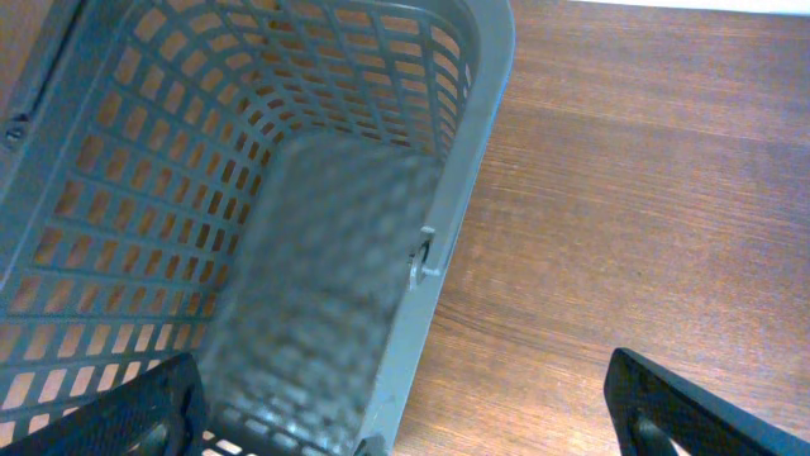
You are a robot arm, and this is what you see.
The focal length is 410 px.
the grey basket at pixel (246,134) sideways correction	17.7cm to the left.
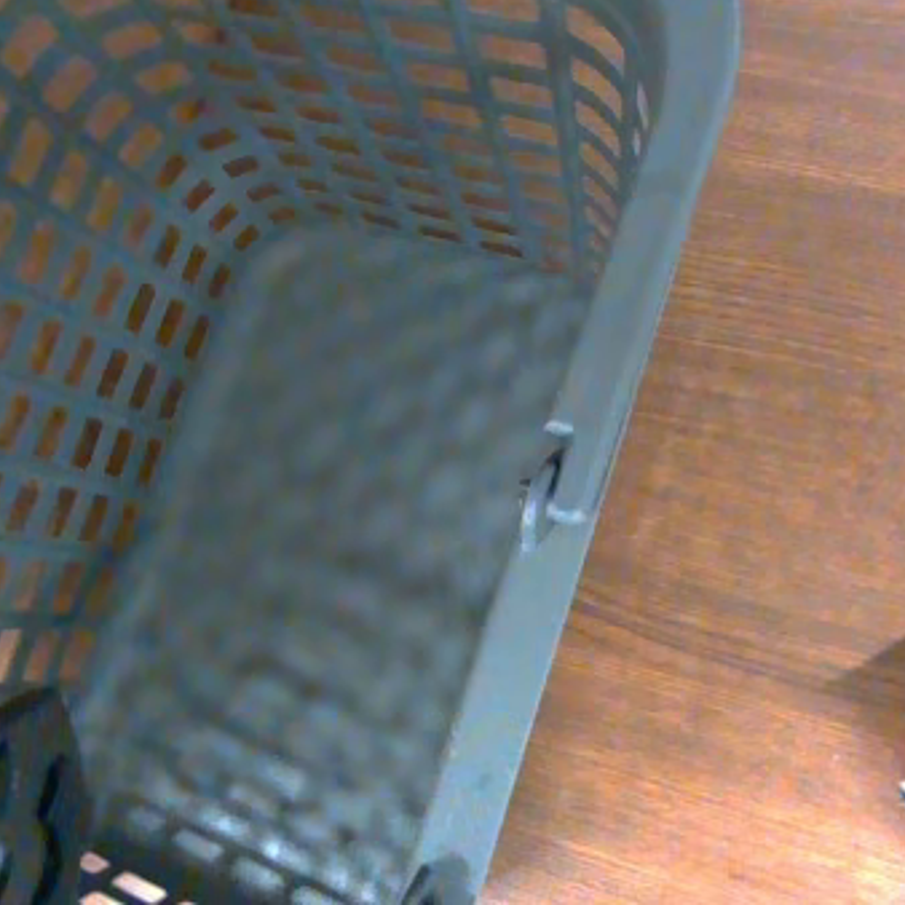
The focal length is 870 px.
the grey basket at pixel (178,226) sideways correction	17.4cm to the left.
